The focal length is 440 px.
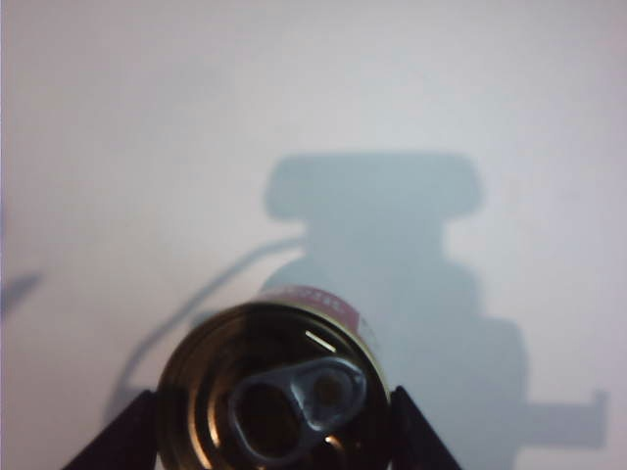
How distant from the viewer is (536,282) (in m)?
0.17

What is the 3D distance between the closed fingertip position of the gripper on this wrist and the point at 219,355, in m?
0.02

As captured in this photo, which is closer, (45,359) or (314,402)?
(314,402)

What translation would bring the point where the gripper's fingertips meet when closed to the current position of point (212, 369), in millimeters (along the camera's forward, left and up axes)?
(3, 15, 7)

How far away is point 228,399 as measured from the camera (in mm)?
97

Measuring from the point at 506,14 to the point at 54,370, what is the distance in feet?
0.77

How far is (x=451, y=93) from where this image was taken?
7.11 inches

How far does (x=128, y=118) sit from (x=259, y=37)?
0.215 feet

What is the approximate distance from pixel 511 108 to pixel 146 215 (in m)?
0.15

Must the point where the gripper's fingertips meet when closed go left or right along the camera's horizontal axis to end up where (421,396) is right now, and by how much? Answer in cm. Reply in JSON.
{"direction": "right", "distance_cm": 4.8}

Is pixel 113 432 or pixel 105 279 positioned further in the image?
pixel 105 279

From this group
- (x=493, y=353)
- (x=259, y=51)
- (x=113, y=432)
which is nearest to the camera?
(x=113, y=432)

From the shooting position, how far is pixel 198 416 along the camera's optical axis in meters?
0.10

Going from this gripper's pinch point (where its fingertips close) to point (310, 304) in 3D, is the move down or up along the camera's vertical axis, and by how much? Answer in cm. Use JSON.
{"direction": "up", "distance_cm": 2.0}

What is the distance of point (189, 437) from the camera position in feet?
0.32

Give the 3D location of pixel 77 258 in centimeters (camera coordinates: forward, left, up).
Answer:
(18.6, 10.0, -1.1)

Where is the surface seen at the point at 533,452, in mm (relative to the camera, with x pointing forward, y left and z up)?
(163, -78, -80)

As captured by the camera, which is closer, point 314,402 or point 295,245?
point 314,402

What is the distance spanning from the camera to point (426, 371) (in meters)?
0.17

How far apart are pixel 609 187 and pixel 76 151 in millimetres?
217

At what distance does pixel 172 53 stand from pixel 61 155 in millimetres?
65

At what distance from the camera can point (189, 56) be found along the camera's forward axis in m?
0.19

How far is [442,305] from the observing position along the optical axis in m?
0.17

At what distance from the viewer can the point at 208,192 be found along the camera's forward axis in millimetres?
185

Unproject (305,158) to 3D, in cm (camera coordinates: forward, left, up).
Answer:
(18.3, 0.6, 3.1)

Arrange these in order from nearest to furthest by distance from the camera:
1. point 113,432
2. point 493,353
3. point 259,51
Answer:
point 113,432 < point 493,353 < point 259,51
